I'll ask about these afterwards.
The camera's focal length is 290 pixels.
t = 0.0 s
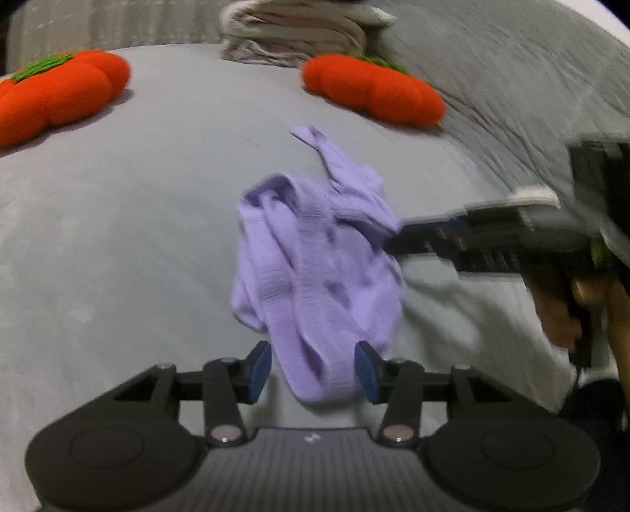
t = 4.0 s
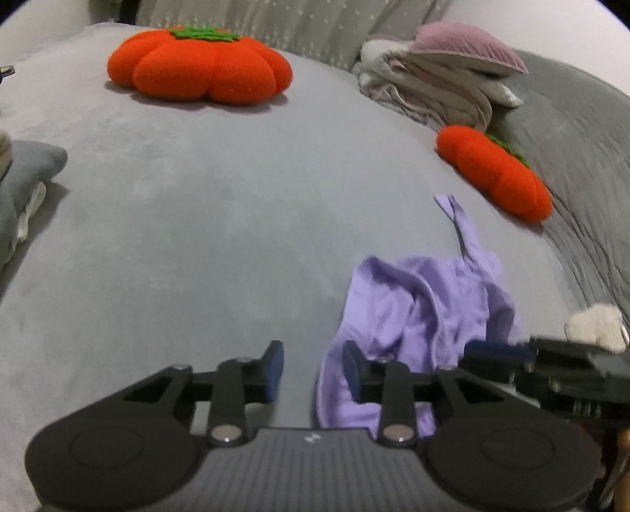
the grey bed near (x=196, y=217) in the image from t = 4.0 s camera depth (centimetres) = 24.0
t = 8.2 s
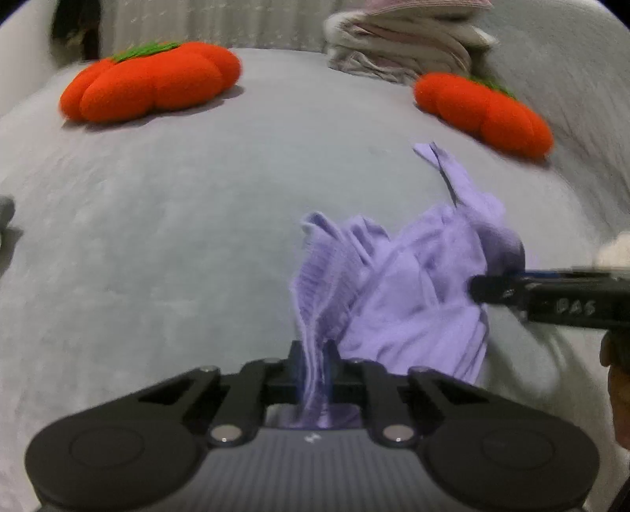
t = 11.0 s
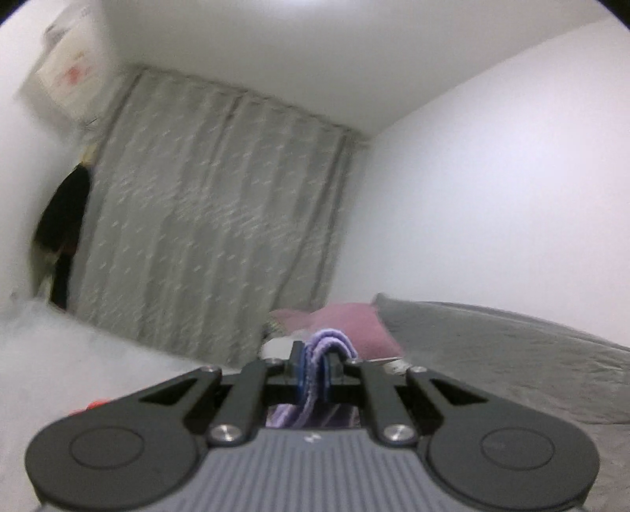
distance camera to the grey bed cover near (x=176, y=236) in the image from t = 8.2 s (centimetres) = 21.3
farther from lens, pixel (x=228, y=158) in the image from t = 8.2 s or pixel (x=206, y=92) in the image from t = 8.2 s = pixel (x=206, y=92) in the image from t = 8.2 s
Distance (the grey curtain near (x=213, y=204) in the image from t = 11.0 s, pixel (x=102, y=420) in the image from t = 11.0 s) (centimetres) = 251.1
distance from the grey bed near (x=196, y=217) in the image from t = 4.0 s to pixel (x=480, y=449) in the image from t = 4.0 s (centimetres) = 25.4
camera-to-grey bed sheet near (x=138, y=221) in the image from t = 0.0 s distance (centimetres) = 23.0
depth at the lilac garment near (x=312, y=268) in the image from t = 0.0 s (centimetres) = 19.4
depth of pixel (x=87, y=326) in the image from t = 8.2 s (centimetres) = 14.8
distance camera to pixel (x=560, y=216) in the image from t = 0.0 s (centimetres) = 15.4
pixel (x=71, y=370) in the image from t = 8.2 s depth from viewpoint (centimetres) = 12.7
